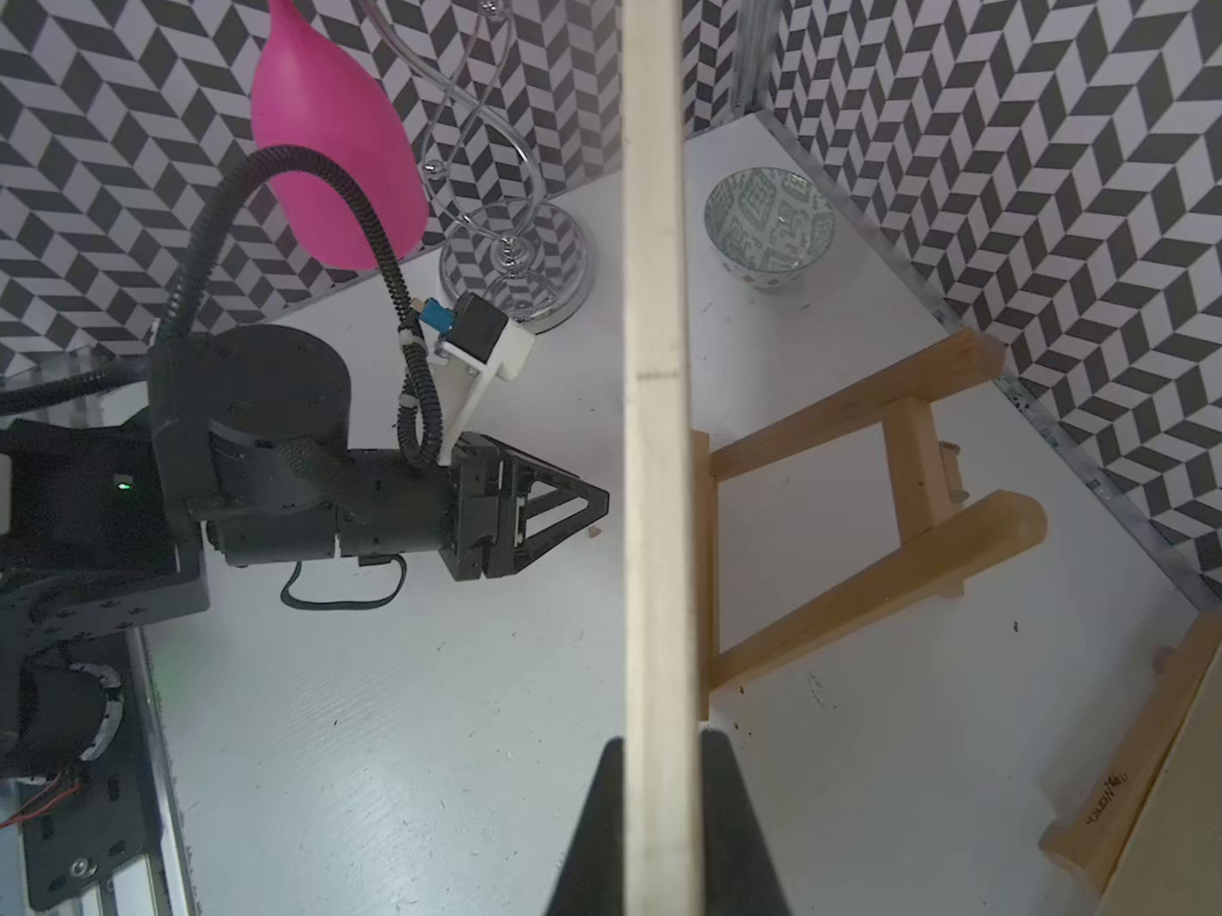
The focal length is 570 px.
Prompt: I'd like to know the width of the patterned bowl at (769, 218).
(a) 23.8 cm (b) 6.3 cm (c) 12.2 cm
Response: c

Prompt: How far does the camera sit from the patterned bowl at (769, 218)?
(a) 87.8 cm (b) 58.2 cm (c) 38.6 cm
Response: b

